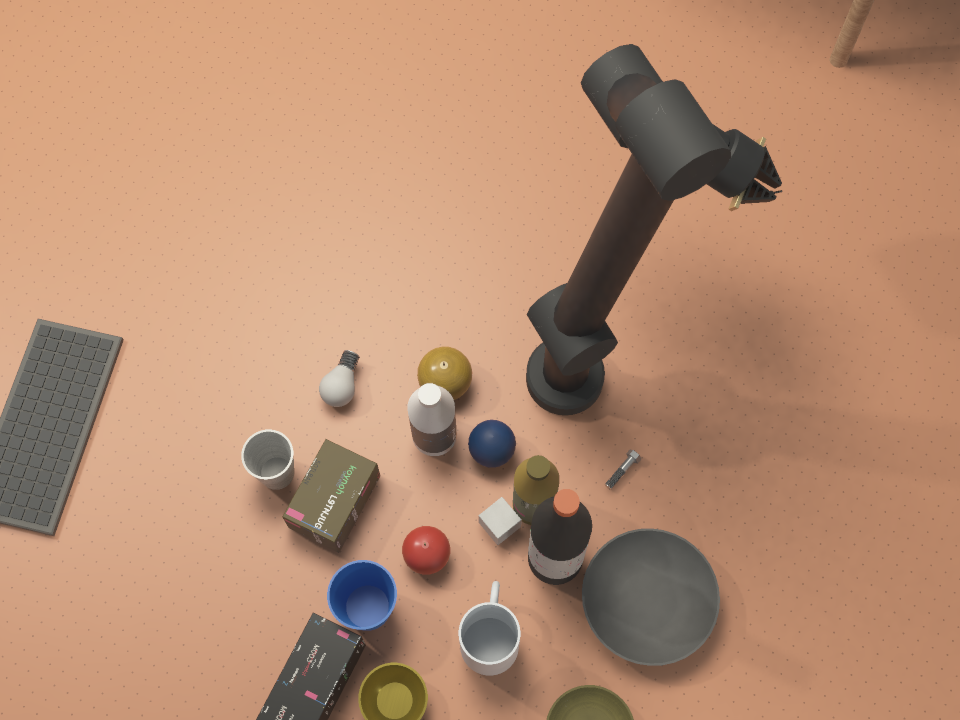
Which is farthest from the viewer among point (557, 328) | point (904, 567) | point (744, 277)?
point (744, 277)

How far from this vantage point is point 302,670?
1.770 metres

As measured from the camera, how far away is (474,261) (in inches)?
80.80

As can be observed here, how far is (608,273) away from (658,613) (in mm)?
516

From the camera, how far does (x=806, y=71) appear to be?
2.164m

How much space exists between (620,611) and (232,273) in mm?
753

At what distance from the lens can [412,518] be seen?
1.914 metres

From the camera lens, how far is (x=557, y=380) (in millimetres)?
1904

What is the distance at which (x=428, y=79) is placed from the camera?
216.4cm

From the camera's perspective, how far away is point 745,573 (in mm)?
1883

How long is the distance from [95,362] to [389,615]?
1.901 ft

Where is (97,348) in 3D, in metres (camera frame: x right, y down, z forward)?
(-0.554, -0.017, 1.992)

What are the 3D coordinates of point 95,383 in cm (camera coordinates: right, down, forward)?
(-55.0, 3.4, 197.0)

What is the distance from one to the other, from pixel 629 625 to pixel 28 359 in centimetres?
93.5

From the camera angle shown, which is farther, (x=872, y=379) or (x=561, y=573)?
(x=872, y=379)

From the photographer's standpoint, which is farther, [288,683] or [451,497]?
[451,497]

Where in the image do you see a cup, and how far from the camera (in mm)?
(269, 458), 1939 mm

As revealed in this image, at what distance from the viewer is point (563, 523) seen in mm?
1650

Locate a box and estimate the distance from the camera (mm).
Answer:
[332, 495], 1861 mm
